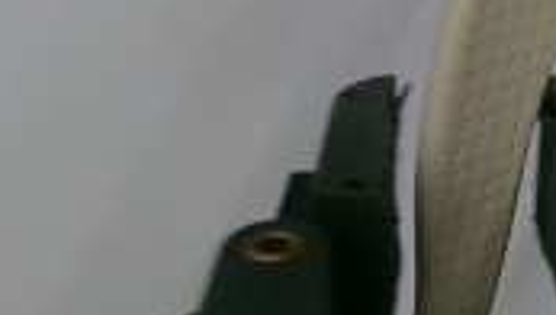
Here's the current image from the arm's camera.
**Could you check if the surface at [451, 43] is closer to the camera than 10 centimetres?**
yes

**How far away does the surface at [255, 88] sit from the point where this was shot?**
~21 centimetres

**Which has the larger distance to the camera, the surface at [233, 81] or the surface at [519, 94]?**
the surface at [233, 81]

